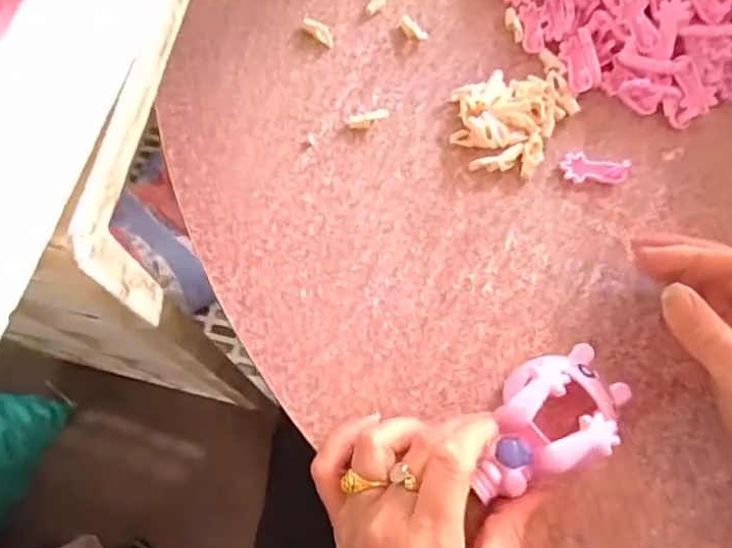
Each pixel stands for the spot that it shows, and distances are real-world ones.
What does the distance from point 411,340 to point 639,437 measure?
13.8 centimetres

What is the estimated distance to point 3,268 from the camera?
0.717ft

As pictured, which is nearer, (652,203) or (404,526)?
(404,526)

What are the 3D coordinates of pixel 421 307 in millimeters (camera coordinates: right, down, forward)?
(33, 19, 340)

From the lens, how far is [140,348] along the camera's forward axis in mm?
930

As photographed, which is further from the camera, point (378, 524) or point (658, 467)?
point (658, 467)

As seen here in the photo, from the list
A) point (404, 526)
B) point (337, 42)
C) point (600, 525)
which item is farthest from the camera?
point (337, 42)

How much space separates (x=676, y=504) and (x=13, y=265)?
0.343m

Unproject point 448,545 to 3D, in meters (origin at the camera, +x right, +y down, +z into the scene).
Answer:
(0.035, 0.116, 0.249)

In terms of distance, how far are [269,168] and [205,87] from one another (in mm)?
74

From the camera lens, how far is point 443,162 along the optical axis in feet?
1.214

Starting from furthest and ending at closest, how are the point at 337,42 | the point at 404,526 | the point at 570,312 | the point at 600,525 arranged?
the point at 337,42 > the point at 570,312 > the point at 600,525 > the point at 404,526

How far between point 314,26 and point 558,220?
20.5cm

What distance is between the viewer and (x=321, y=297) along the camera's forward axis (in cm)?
33.6

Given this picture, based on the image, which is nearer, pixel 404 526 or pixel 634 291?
pixel 404 526

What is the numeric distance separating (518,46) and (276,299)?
244mm

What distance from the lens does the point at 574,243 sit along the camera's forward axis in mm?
357

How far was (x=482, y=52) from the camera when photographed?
1.307ft

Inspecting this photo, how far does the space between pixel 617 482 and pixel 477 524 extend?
0.084 m

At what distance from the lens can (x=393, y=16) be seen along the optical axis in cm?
40.4

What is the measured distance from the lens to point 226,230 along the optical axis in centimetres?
34.5

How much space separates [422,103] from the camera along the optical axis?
0.382m

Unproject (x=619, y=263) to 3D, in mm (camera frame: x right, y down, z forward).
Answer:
(155, -7, 357)
